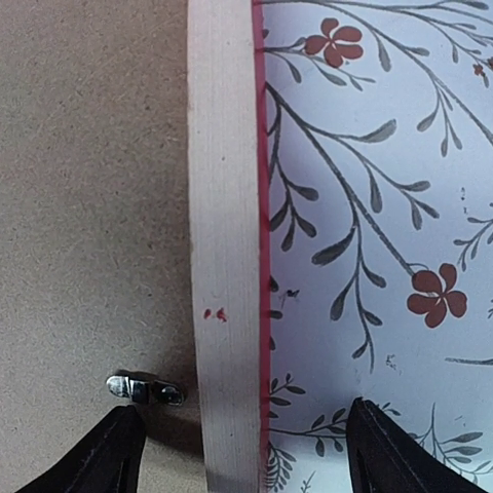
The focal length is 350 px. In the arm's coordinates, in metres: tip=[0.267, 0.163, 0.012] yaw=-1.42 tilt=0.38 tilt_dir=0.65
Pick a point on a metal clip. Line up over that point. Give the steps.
Metal clip: pixel (141, 387)
Going straight down, the gripper lands at: (242, 423)
Error right in the image ≈ -0.028 m
Error up in the image ≈ 0.012 m
Image right, in the arm's axes = (cos(yaw), sin(yaw)) = (cos(-1.42), sin(-1.42)) = (0.150, -0.989)
Image up, in the arm's axes = (-sin(yaw), cos(yaw)) = (0.989, 0.150)
Move = error right × image right + error up × image up = -0.028 × (0.150, -0.989) + 0.012 × (0.989, 0.150) = (0.008, 0.029) m
Target = tip + move = (0.267, 0.163) + (0.008, 0.029) = (0.275, 0.192) m
Distance to move = √(0.008² + 0.029²) = 0.030 m
Lined up already (within 0.02 m)? 0.030 ≥ 0.02, so no
